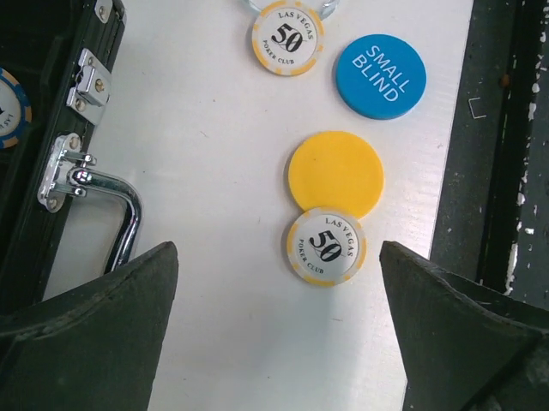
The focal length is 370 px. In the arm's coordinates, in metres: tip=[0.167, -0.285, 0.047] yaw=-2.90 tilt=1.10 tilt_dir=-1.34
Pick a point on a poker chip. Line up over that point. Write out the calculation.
Poker chip: pixel (325, 237)
Spot straight below the gripper: (278, 258)
Offset right in the image ≈ 0.024 m
Offset up in the image ≈ 0.010 m
Image right, in the arm's axes = (cos(yaw), sin(yaw)) = (cos(-2.90), sin(-2.90)) = (-0.971, -0.239)
Image up, in the arm's axes = (-sin(yaw), cos(yaw)) = (0.239, -0.971)
Move = offset right × image right + offset up × image up = 0.024 × (-0.971, -0.239) + 0.010 × (0.239, -0.971) = (-0.021, -0.015) m
Goal = tip + move = (0.167, -0.285) + (-0.021, -0.015) = (0.146, -0.300) m
Length of the move = √((-0.021)² + (-0.015)²) = 0.026 m
Already lined up (within 0.02 m)? 0.026 ≥ 0.02, so no
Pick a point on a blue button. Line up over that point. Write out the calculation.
Blue button: pixel (381, 68)
Spot straight below the gripper: (278, 258)
Offset right in the image ≈ 0.058 m
Offset up in the image ≈ 0.104 m
Image right, in the arm's axes = (cos(yaw), sin(yaw)) = (cos(-2.90), sin(-2.90)) = (-0.971, -0.239)
Image up, in the arm's axes = (-sin(yaw), cos(yaw)) = (0.239, -0.971)
Move = offset right × image right + offset up × image up = 0.058 × (-0.971, -0.239) + 0.104 × (0.239, -0.971) = (-0.031, -0.115) m
Goal = tip + move = (0.167, -0.285) + (-0.031, -0.115) = (0.136, -0.400) m
Length of the move = √((-0.031)² + (-0.115)²) = 0.119 m
Already lined up (within 0.02 m)? 0.119 ≥ 0.02, so no
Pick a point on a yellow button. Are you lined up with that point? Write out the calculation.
Yellow button: pixel (335, 166)
Spot straight below the gripper: (278, 258)
Offset right in the image ≈ 0.030 m
Offset up in the image ≈ 0.047 m
Image right, in the arm's axes = (cos(yaw), sin(yaw)) = (cos(-2.90), sin(-2.90)) = (-0.971, -0.239)
Image up, in the arm's axes = (-sin(yaw), cos(yaw)) = (0.239, -0.971)
Move = offset right × image right + offset up × image up = 0.030 × (-0.971, -0.239) + 0.047 × (0.239, -0.971) = (-0.018, -0.053) m
Goal = tip + move = (0.167, -0.285) + (-0.018, -0.053) = (0.149, -0.338) m
Length of the move = √((-0.018)² + (-0.053)²) = 0.056 m
Lined up (within 0.02 m)? 0.056 ≥ 0.02, so no
